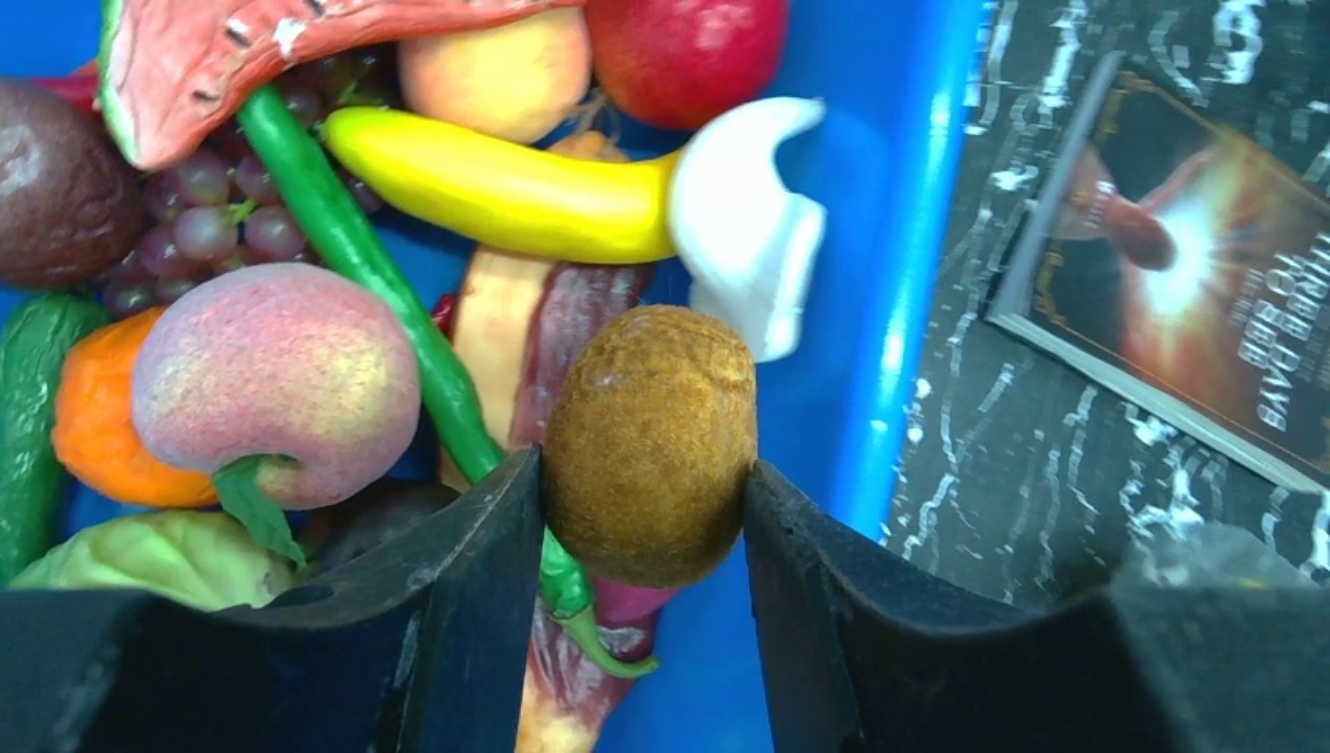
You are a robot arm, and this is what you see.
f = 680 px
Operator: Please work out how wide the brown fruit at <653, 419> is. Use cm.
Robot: I'd estimate 4.2 centimetres.
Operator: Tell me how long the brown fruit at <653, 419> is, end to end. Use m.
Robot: Best guess, 0.059 metres.
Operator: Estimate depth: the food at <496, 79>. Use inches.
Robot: Close to 8.4 inches.
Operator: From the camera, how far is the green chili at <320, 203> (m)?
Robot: Depth: 0.214 metres.
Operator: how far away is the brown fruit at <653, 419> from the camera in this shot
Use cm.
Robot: 12.9 centimetres, roughly.
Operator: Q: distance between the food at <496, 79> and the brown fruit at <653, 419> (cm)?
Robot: Around 14.3 centimetres.
